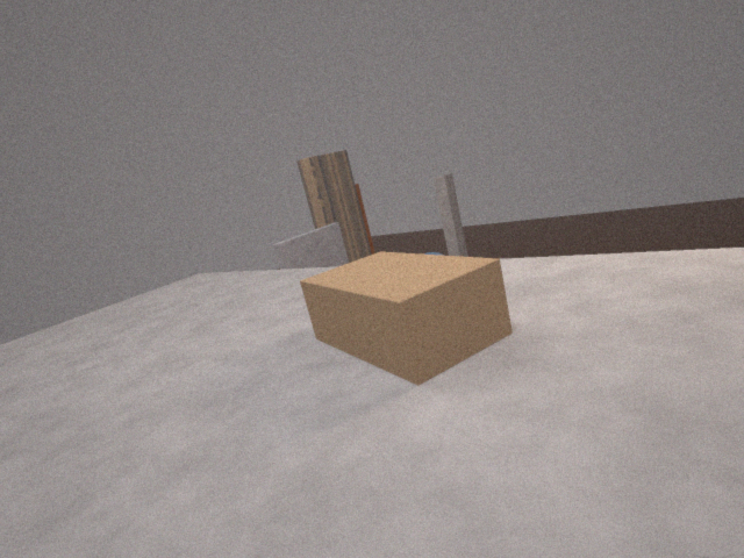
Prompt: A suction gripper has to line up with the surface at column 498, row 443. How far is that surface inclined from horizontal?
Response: 0 degrees

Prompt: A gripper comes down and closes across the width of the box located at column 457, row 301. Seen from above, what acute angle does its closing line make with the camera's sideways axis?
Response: 29 degrees

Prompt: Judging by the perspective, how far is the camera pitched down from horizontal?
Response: 14 degrees

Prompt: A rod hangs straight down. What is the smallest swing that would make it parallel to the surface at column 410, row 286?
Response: 90 degrees

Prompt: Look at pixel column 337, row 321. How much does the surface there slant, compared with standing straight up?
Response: 0 degrees

